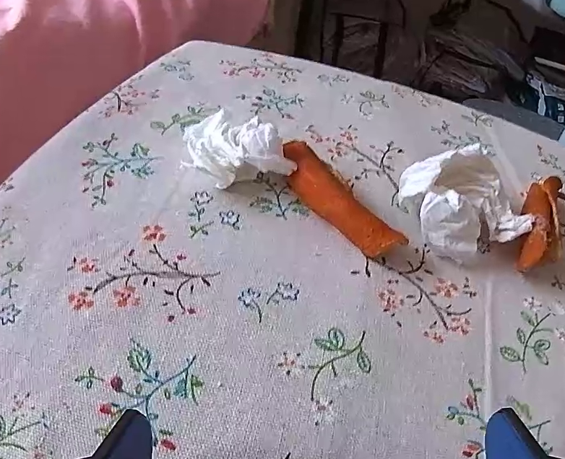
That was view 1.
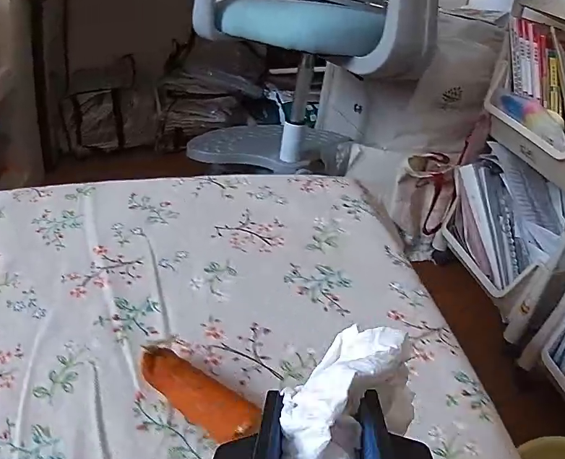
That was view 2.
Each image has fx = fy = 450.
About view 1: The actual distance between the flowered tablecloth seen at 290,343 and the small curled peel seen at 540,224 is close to 12.9 centimetres.
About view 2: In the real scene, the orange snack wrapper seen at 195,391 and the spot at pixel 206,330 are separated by 5.8 centimetres, point to point.
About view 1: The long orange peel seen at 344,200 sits 19.2 centimetres from the camera.
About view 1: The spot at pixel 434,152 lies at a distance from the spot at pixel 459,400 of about 16.4 centimetres.
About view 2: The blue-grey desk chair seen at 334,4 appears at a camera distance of 66.2 centimetres.
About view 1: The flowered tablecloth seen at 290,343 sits 15.6 centimetres from the camera.
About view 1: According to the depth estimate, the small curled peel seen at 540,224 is 18.4 centimetres from the camera.
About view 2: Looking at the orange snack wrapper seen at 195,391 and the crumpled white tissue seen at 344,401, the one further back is the orange snack wrapper.
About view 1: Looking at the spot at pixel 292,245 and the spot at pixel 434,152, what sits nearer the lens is the spot at pixel 292,245.
